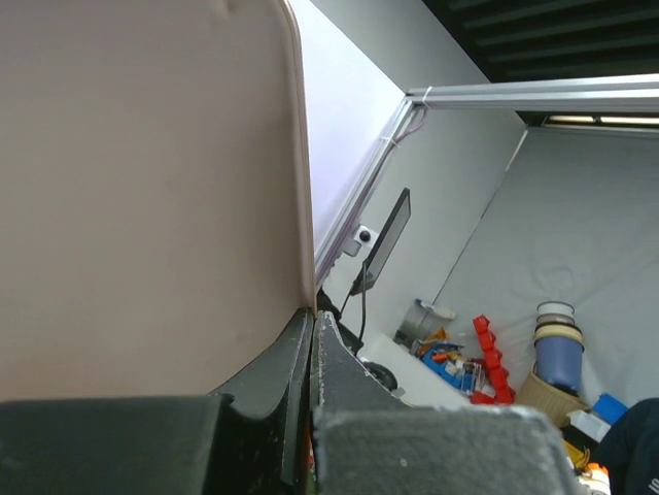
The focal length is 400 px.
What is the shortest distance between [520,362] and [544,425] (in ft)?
11.08

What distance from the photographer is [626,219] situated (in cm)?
280.2

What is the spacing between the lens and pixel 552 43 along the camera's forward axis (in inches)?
103.77

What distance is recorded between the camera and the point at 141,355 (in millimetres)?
146

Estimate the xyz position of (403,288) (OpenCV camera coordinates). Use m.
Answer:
(0.599, 0.335, 3.598)

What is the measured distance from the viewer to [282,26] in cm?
10.1

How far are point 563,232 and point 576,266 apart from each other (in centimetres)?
31.3

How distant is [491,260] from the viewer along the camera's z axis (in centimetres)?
353.0

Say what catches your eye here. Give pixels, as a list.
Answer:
- lid [144, 186]

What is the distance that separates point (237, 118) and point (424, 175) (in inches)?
130.81

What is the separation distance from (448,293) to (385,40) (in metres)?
2.21

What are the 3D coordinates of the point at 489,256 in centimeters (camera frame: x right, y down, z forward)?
(136.5, 4.9, 356.2)

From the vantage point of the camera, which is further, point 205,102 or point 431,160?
point 431,160

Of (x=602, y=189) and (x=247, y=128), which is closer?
(x=247, y=128)

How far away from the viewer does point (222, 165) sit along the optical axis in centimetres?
11.6

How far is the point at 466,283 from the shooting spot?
3.64 m

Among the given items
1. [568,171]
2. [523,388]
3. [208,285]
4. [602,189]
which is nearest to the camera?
[208,285]

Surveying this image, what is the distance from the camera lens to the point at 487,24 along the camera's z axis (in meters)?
2.79
